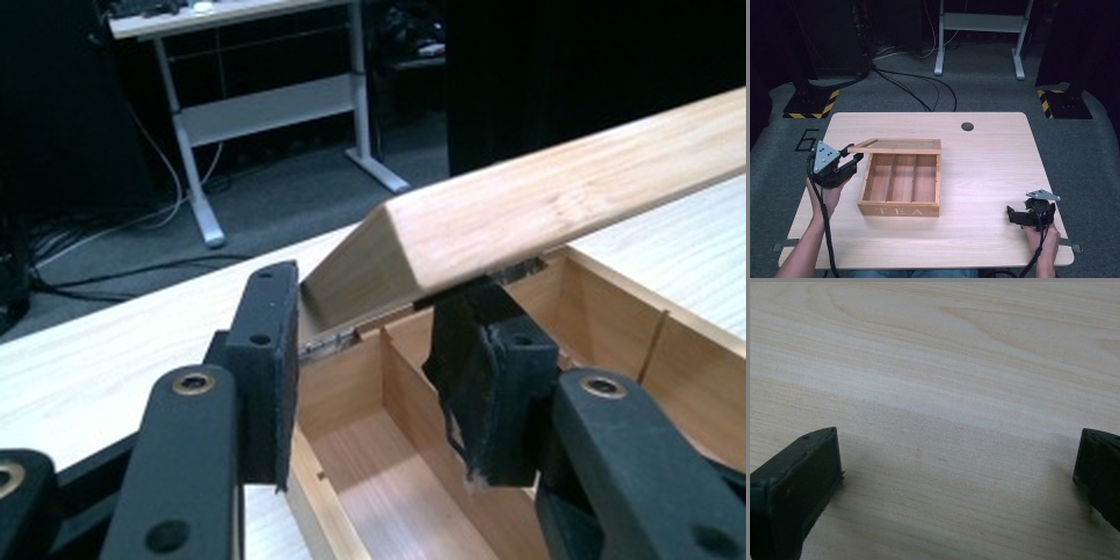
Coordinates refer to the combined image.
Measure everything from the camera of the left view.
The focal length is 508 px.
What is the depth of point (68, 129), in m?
1.82
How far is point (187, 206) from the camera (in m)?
2.19
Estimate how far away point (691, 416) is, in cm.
27.3
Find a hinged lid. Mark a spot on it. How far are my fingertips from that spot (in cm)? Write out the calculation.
Where the fingertips would meet: pixel (367, 313), depth ≈ 11.4 cm
Hinged lid: pixel (574, 194), depth ≈ 7.6 cm
Ahead = object depth − fingertip depth = 7.6 − 11.4 = -3.8 cm
Right of the fingertips ≈ 2.8 cm
Down from the fingertips ≈ -2.0 cm
Straight-line distance = √(ahead² + right² + down²) = √((-3.8)² + 2.8² + (-2.0)²) = 5.1 cm
